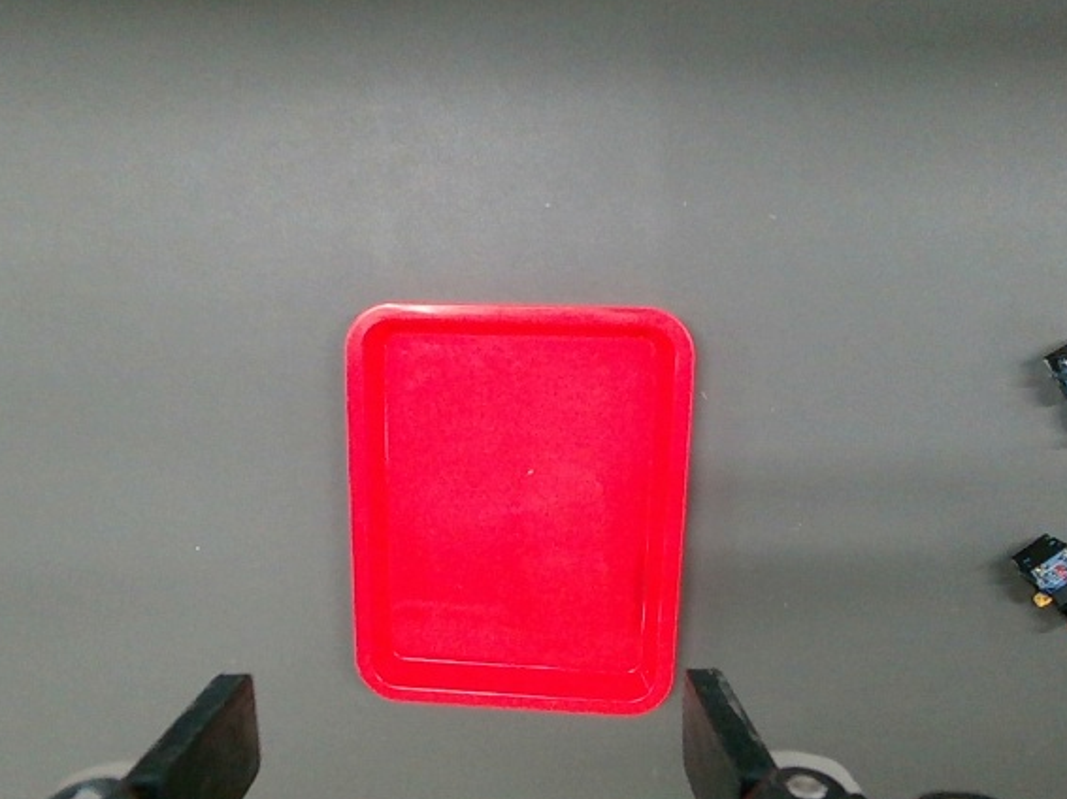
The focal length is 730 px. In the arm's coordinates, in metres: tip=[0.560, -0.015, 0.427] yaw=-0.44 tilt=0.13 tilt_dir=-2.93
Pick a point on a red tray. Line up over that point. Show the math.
Red tray: pixel (519, 434)
Where the gripper would land: (561, 431)
Gap right in the picture ≈ -0.034 m
Gap up in the picture ≈ -0.003 m
Picture right, in the arm's axes = (cos(yaw), sin(yaw)) = (cos(-0.44), sin(-0.44)) = (0.905, -0.426)
Picture up, in the arm's axes = (-sin(yaw), cos(yaw)) = (0.426, 0.905)
Move = gap right × picture right + gap up × picture up = -0.034 × (0.905, -0.426) + (-0.003) × (0.426, 0.905) = (-0.032, 0.012) m
New position = tip + move = (0.560, -0.015) + (-0.032, 0.012) = (0.528, -0.003) m
Length of the move = √((-0.032)² + 0.012²) = 0.034 m
Lined up before the move (within 0.02 m)? 0.034 ≥ 0.02, so no
